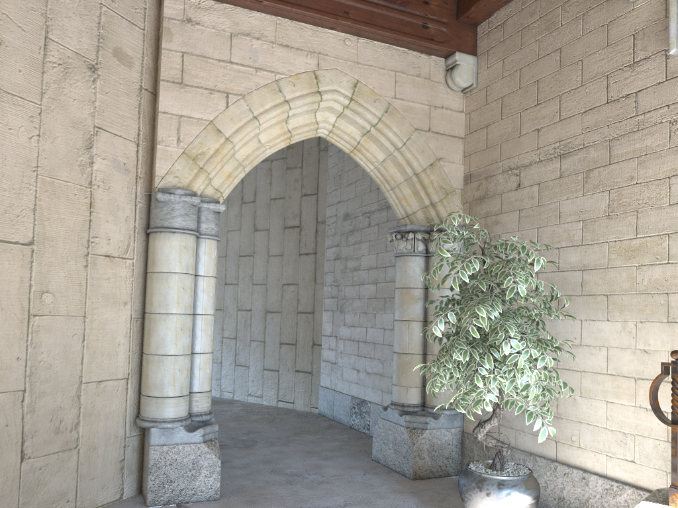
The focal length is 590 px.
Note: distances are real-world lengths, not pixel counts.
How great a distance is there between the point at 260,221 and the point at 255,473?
12.5 ft

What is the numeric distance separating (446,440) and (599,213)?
182 cm

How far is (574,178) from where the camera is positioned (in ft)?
10.7

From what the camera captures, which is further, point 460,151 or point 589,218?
point 460,151

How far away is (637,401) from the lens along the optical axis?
9.31 ft

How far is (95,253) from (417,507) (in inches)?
89.4

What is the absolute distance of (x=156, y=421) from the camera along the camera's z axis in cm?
324

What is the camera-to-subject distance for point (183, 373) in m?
3.33

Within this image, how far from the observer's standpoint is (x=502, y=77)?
388cm

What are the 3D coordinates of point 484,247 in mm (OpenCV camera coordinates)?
(756, -178, 3053)

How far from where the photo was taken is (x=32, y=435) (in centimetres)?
278

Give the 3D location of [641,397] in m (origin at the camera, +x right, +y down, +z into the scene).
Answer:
(1.45, 0.56, 2.82)

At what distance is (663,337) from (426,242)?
70.3 inches

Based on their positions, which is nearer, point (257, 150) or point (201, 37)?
point (201, 37)

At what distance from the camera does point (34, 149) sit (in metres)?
2.78

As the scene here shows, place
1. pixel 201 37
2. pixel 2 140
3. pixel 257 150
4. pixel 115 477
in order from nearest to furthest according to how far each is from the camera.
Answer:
pixel 2 140 < pixel 115 477 < pixel 201 37 < pixel 257 150

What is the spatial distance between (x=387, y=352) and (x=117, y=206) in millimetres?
2679

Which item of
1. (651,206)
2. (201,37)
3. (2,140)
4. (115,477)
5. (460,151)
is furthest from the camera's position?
(460,151)

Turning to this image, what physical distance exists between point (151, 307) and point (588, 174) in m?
2.52

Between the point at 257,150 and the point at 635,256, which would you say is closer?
the point at 635,256

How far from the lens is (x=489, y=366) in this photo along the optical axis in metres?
2.71

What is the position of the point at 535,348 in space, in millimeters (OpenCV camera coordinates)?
(894, 307, 2661)

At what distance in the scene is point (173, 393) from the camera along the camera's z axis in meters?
3.28
